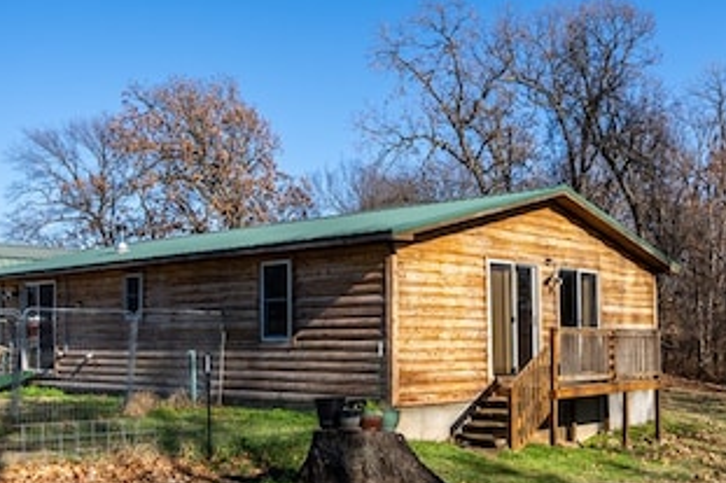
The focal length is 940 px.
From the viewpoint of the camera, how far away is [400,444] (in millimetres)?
10290

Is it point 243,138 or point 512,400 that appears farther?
point 243,138

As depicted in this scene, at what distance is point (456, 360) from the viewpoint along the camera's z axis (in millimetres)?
15513

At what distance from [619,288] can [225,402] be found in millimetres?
8470

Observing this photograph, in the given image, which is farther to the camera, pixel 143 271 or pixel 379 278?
pixel 143 271

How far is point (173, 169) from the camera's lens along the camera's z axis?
44.7 m

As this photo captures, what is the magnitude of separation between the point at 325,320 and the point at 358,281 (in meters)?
1.00

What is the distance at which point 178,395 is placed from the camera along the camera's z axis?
16.9 meters

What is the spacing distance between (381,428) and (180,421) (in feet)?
12.1

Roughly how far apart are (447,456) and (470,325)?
10.2 ft

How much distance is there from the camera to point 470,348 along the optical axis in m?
15.8

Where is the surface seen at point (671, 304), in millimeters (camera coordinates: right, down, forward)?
(11880, 2428, 35865)

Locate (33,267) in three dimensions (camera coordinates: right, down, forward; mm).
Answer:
(-8162, 636, 23747)

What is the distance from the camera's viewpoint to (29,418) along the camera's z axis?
51.0 ft

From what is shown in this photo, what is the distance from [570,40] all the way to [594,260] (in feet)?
70.1

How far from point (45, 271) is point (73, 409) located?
7259mm

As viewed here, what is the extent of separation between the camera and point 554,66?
3805 centimetres

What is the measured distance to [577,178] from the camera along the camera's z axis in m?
37.4

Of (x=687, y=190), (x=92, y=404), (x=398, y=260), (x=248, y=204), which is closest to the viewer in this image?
(x=398, y=260)

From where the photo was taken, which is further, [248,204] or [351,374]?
[248,204]

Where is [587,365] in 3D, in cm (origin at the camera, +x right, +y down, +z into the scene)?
(382, 210, 1590)

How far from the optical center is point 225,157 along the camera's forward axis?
44.9 metres

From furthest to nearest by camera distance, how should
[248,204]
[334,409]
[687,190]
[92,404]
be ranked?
1. [248,204]
2. [687,190]
3. [92,404]
4. [334,409]
